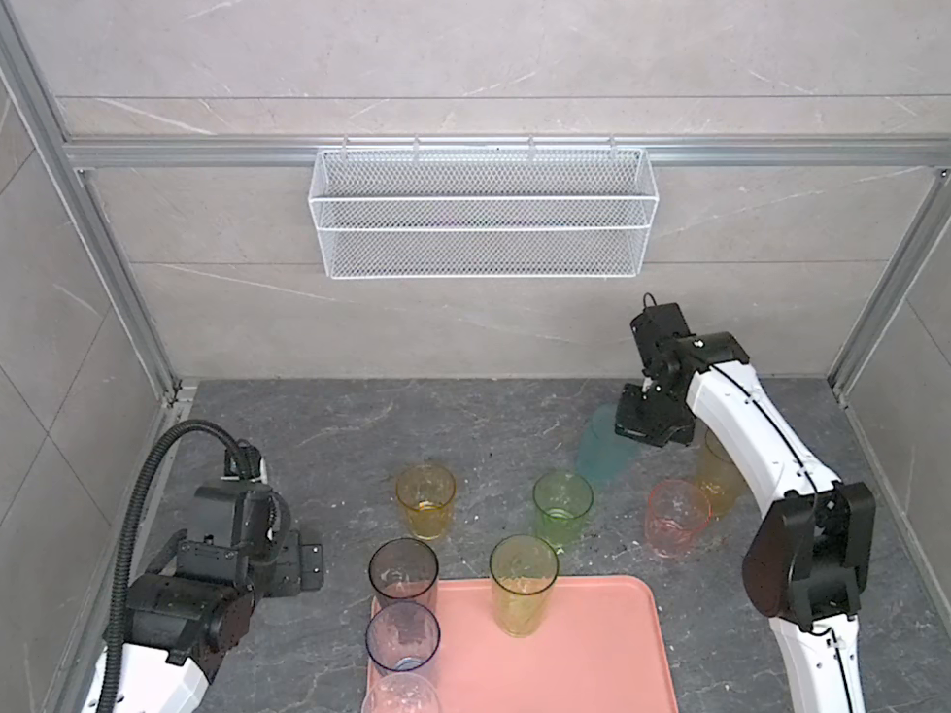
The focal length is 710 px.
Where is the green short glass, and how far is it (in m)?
(560, 508), 1.047 m
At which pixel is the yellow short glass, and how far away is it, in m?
(428, 512), 0.972 m
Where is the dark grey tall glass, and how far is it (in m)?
(396, 564), 0.843 m
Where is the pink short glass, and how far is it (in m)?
(672, 519), 1.041 m
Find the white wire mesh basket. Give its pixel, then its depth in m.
(513, 222), 0.965 m
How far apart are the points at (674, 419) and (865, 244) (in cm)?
47.7
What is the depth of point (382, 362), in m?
1.245
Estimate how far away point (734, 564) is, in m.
1.011
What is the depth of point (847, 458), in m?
1.137
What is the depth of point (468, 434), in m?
1.162
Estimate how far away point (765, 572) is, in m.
0.653
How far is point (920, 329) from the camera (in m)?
1.075
